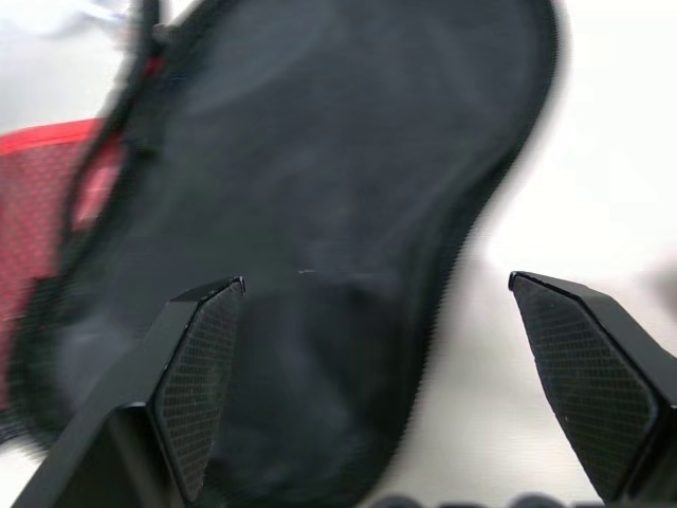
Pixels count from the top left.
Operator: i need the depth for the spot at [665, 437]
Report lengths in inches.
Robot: 2.3
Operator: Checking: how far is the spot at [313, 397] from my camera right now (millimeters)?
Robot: 141
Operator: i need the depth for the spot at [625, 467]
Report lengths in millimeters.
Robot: 64
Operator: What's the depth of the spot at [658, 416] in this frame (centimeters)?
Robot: 5.8
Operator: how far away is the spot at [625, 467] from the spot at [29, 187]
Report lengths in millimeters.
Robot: 244
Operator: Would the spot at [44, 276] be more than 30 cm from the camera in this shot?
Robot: no
